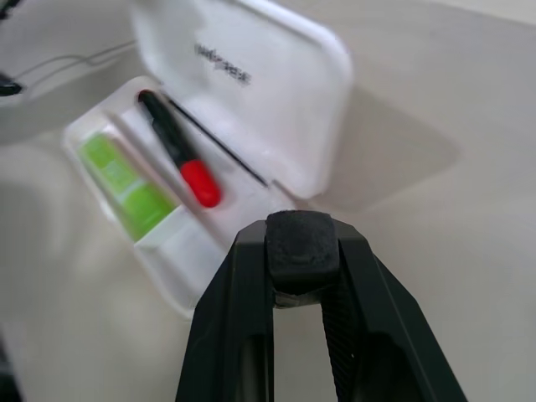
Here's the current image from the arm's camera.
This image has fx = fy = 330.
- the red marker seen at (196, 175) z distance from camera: 20 cm
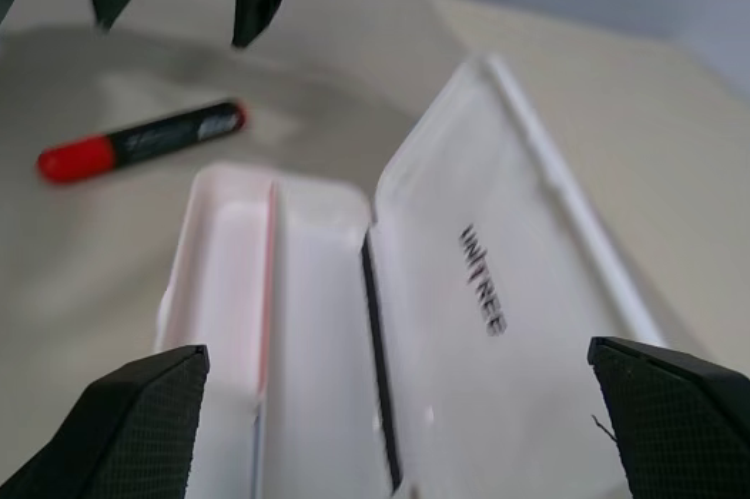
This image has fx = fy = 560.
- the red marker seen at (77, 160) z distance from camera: 25 cm
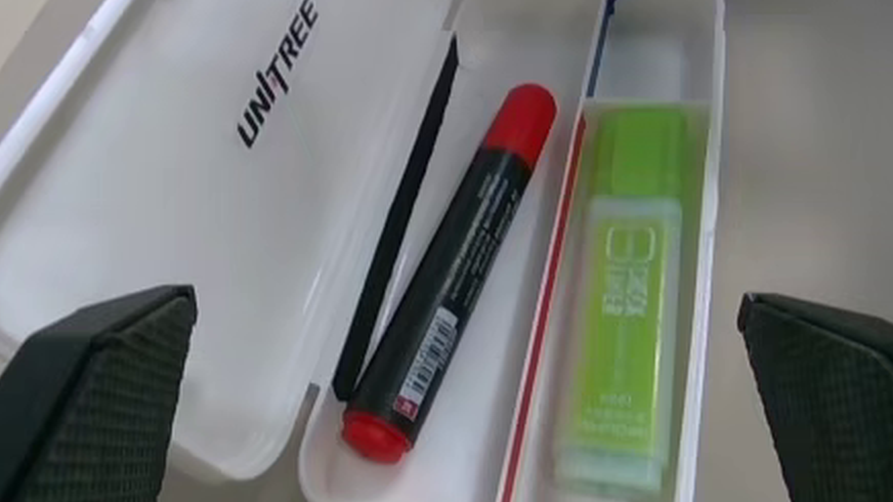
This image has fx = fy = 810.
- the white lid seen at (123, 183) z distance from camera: 16 cm
